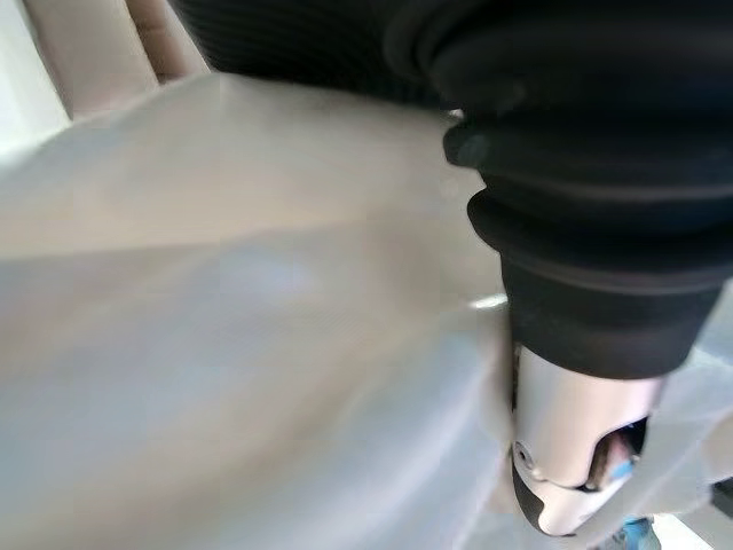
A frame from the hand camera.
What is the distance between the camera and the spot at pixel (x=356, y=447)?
From the viewpoint of this photo, the spot at pixel (x=356, y=447) is 2.8 in away.
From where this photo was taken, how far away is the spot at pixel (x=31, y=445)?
Seen from the camera, the spot at pixel (x=31, y=445) lies at a depth of 2.9 in.
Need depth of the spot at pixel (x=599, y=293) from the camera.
The spot at pixel (x=599, y=293) is at a depth of 2.1 in.
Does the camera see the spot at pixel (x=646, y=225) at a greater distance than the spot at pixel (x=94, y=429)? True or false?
False.
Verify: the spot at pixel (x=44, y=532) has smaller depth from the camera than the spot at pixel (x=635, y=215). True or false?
False.
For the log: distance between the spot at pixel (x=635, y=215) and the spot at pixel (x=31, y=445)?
The distance separating the spot at pixel (x=635, y=215) and the spot at pixel (x=31, y=445) is roughly 4.4 in.
